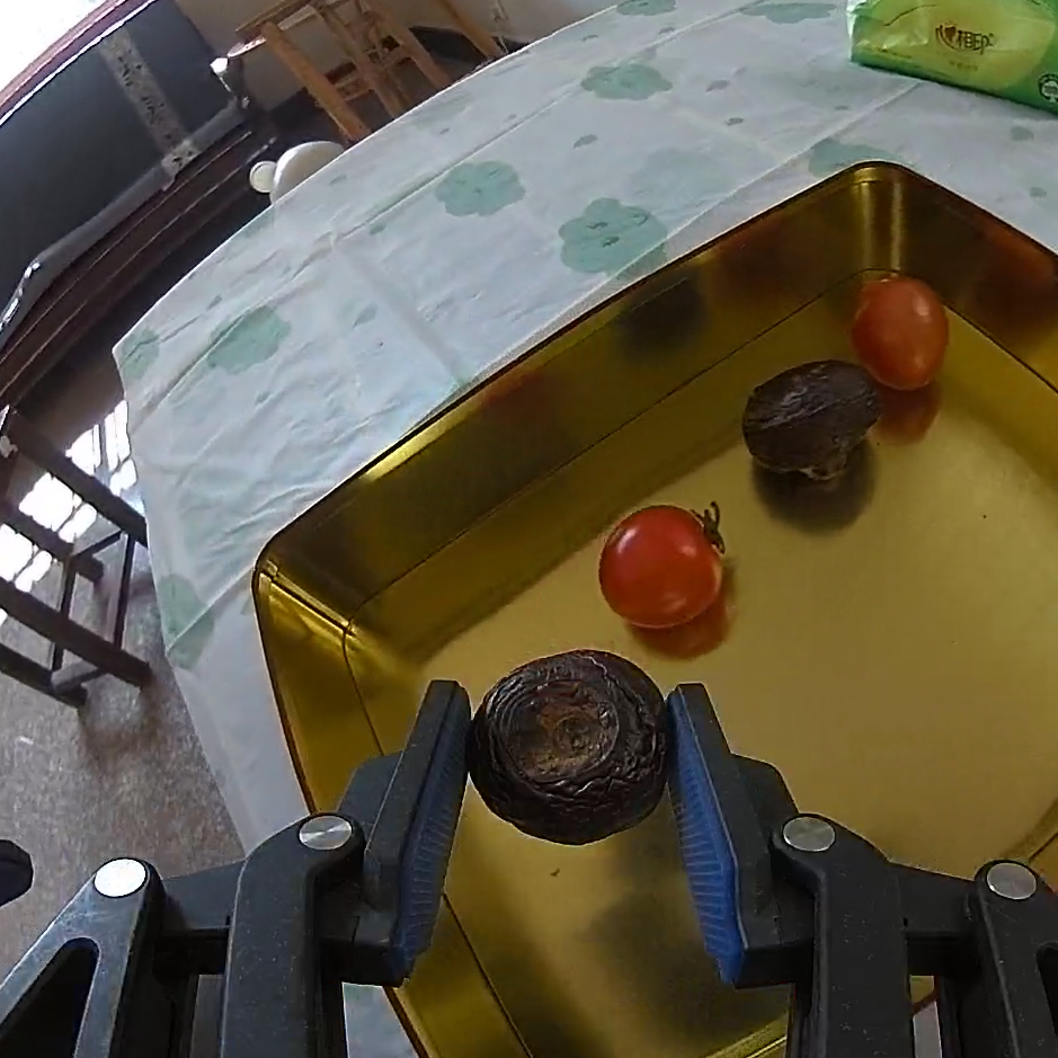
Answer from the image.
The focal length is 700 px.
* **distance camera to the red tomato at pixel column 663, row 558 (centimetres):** 16.9
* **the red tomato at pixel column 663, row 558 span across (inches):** 1.2
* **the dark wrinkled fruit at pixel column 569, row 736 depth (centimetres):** 10.6
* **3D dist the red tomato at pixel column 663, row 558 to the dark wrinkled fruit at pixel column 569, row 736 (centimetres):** 7.2
